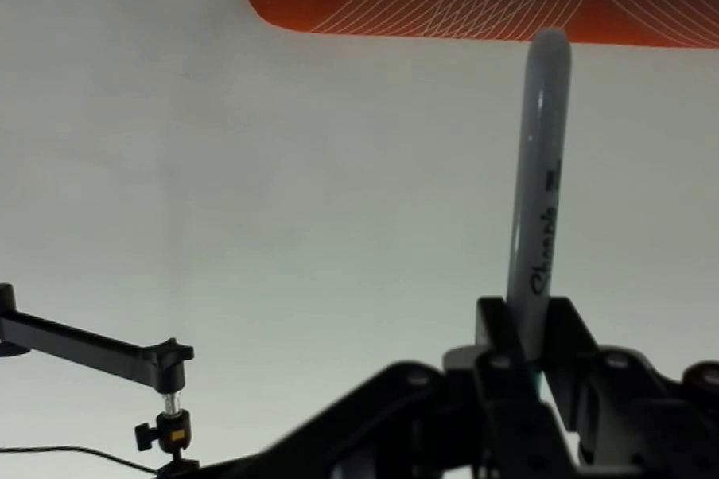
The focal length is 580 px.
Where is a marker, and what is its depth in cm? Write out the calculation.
Location: (540, 173)
Endpoints: (515, 193), (558, 196)
Size in pixels = √((558 - 515)² + (196 - 193)²) = 43 px
Real size ≈ 1.1 cm
Distance = focal length × real size / size in pixels = 580 × 1.1 / 43 = 14.8 cm
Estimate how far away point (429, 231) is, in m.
1.033
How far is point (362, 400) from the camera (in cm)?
11.2
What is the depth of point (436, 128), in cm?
97.8
